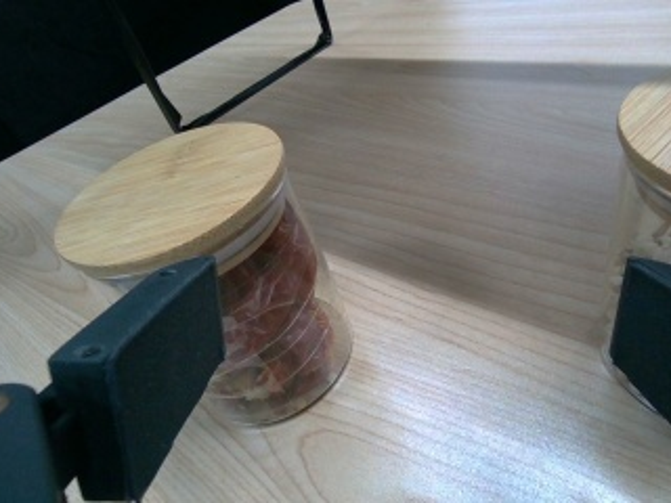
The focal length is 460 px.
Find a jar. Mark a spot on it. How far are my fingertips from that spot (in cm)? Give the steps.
Where the fingertips would meet: at (411, 285), depth ~ 11.2 cm
Jar: at (193, 200), depth ~ 12.1 cm
Forward = object depth - fingertip depth = 12.1 - 11.2 = 0.9 cm
Right of the fingertips ~ -5.7 cm
Down from the fingertips ~ -2.2 cm
Straight-line distance = sqrt(forward**2 + right**2 + down**2) = sqrt(0.9**2 + (-5.7)**2 + (-2.2)**2) = 6.2 cm
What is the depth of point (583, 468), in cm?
12.8
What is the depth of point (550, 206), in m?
0.211
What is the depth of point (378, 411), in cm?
15.6
